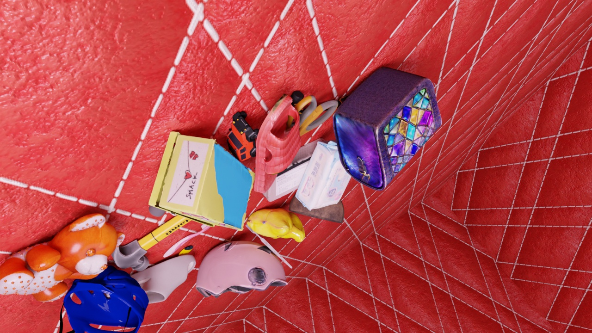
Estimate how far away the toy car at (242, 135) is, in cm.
73.6
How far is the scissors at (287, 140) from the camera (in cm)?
83.0
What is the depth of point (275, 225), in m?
1.161
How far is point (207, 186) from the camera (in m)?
0.680
